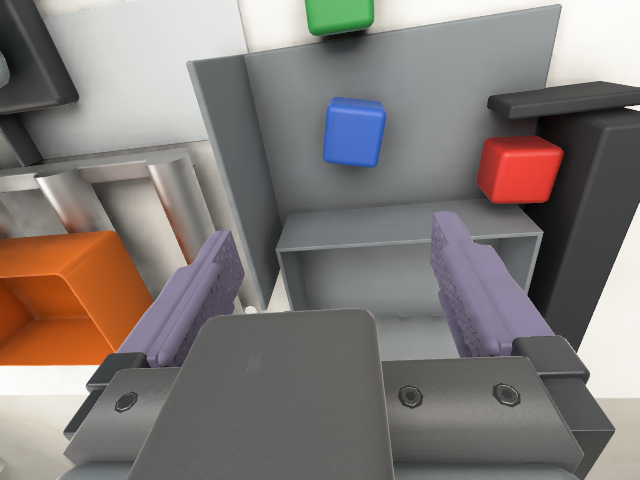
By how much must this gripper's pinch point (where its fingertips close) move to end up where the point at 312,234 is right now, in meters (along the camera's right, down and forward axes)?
(-0.013, -0.008, 0.168)

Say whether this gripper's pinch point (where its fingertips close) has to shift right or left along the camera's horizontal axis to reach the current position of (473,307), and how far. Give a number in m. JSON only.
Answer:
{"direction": "right", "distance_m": 0.040}

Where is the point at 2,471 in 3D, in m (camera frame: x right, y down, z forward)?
(-3.024, 2.205, 3.056)

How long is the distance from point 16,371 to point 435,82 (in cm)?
89.0

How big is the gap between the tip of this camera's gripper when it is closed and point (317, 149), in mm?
209

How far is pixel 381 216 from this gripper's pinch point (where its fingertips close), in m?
0.193

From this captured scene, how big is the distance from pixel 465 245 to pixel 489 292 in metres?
0.026

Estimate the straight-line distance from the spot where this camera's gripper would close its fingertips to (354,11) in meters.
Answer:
0.194

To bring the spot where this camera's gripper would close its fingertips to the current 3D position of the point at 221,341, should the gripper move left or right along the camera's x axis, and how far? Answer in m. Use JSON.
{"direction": "left", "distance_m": 0.022}

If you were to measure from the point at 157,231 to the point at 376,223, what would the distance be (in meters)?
0.292

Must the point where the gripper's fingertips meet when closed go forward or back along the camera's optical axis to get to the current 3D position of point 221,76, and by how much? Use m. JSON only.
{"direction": "forward", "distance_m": 0.090}

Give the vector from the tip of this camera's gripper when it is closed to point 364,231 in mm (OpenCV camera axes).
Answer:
(39, -11, 159)

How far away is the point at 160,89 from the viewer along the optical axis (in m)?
0.328

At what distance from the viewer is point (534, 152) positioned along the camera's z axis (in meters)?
0.276

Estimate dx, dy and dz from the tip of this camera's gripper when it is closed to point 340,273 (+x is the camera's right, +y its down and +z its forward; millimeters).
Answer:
(21, 40, 251)

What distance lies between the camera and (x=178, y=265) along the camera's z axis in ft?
1.495

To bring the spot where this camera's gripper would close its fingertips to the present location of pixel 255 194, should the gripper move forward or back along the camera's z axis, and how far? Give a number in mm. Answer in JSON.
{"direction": "forward", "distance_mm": 150}

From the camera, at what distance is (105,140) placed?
0.363m

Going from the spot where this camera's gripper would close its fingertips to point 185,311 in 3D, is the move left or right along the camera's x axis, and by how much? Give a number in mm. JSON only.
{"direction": "left", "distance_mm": 52}

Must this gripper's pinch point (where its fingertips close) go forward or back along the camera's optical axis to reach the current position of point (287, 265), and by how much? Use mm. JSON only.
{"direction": "forward", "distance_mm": 180}
